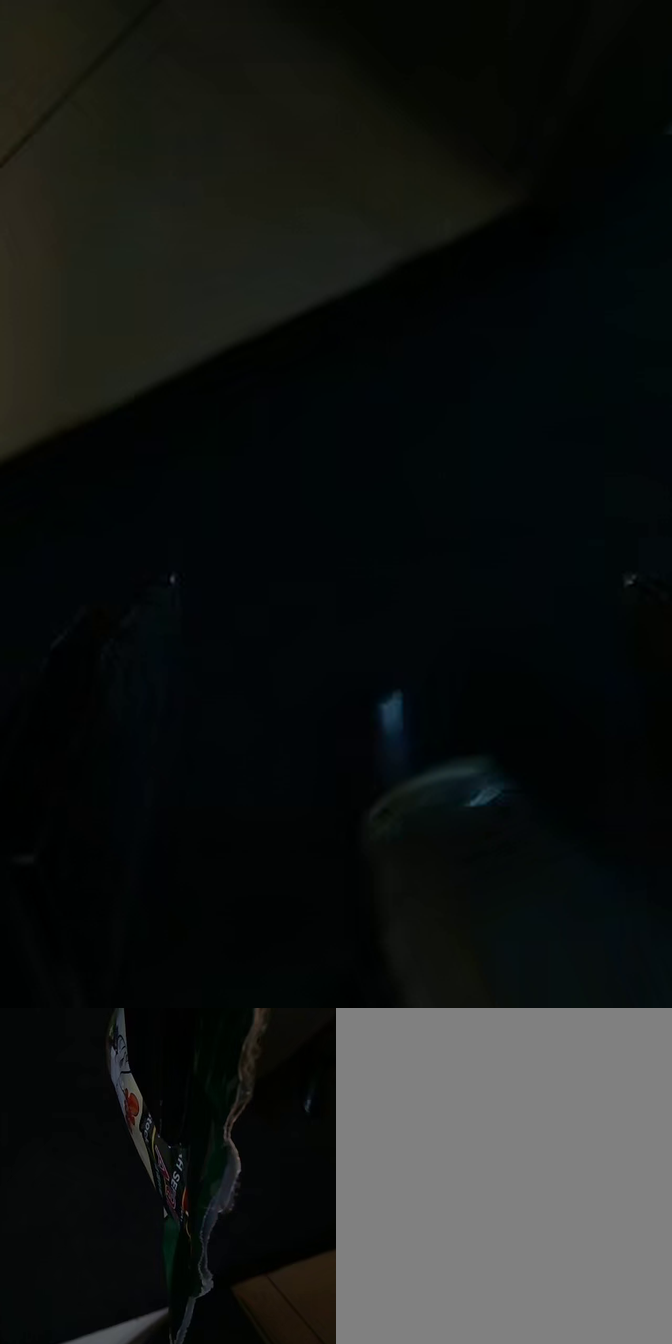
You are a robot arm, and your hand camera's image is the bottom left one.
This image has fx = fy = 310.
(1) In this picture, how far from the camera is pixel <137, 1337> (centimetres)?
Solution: Approx. 69.6 centimetres.
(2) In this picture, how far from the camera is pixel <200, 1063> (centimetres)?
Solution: Approx. 8.2 centimetres.
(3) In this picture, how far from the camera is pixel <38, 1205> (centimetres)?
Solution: Approx. 64.8 centimetres.
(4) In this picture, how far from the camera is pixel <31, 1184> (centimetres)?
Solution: Approx. 64.2 centimetres.
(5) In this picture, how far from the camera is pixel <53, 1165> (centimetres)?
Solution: Approx. 64.0 centimetres.
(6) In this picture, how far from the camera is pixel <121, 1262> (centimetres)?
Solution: Approx. 67.4 centimetres.
